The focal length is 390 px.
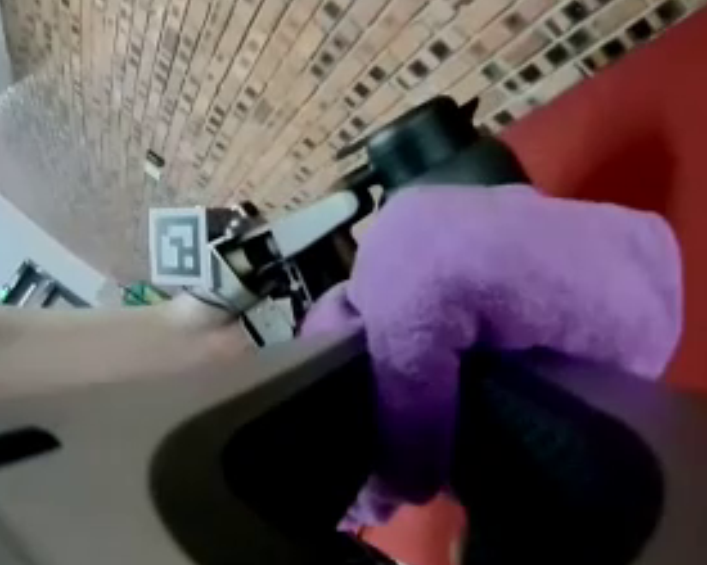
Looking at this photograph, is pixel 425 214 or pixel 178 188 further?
pixel 178 188

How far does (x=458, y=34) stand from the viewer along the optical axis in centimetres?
66.5

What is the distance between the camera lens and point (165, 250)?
33.7 cm

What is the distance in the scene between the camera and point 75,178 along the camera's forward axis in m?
2.65

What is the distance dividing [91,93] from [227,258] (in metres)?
1.77

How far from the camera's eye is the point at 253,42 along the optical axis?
2.927 feet

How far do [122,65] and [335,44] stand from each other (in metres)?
0.95

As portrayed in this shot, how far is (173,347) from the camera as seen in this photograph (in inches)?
13.88

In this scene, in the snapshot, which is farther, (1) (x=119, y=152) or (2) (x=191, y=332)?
(1) (x=119, y=152)

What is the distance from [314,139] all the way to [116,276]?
557.1 cm

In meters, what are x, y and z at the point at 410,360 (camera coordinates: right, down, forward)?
(0.014, 0.020, 0.102)

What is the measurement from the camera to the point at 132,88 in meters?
1.31

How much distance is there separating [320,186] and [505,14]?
36.56 inches

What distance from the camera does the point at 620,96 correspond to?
14.53 inches

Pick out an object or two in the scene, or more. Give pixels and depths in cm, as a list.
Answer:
- cloth (518, 260): 9.5 cm

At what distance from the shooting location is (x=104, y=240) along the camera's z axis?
398.8 centimetres

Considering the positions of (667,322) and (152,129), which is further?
(152,129)

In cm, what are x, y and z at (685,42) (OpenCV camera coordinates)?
(39.4, -25.1, 29.2)
